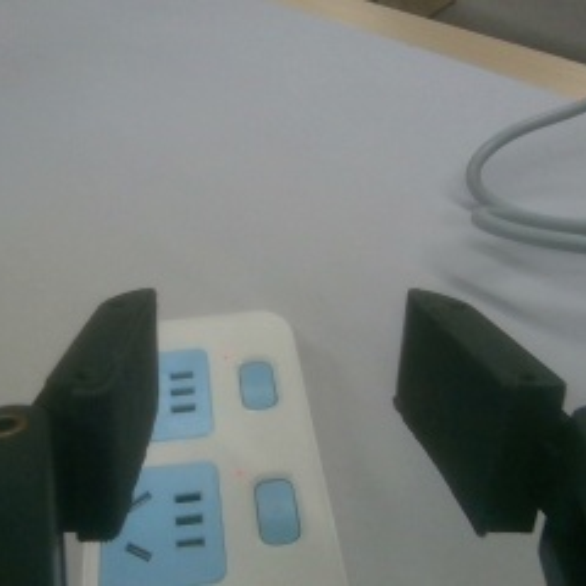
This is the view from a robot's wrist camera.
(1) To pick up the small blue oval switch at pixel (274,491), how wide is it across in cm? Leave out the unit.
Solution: 1.1
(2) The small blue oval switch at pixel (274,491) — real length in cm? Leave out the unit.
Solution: 1.7
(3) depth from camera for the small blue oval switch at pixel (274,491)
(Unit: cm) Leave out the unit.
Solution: 15.3
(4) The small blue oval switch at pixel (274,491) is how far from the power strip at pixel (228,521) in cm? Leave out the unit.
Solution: 1.6
